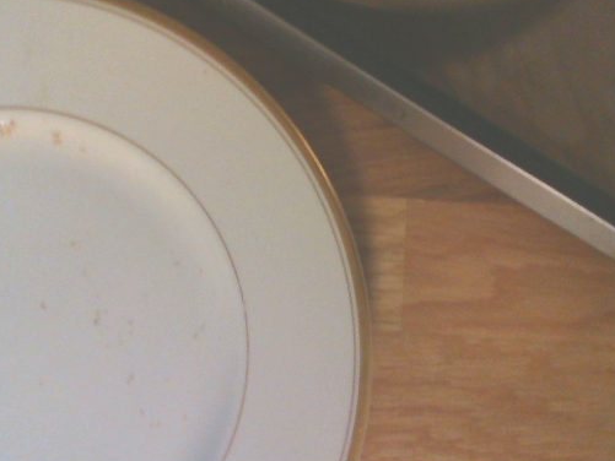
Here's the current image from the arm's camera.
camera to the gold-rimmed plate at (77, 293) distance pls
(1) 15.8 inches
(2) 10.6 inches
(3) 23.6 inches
2
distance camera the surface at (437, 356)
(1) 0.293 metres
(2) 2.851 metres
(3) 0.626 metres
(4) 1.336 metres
1
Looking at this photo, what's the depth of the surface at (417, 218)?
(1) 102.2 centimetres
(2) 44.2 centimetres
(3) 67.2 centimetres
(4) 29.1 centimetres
4
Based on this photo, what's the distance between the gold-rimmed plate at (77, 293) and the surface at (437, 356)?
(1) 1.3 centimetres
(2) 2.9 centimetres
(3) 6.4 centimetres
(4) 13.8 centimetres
4
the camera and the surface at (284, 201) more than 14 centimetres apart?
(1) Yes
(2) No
1
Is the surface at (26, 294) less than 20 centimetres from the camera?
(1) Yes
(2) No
2
